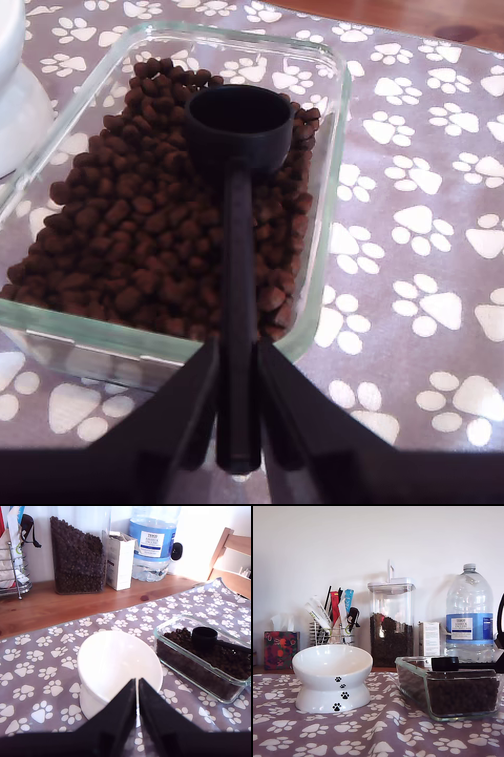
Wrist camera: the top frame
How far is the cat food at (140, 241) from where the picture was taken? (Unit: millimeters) 183mm
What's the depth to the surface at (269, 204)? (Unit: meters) 0.196m
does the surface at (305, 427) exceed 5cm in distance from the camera Yes
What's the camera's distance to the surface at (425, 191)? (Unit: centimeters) 27.1cm
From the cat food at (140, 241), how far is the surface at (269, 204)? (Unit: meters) 0.055m
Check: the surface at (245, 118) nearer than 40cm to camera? Yes
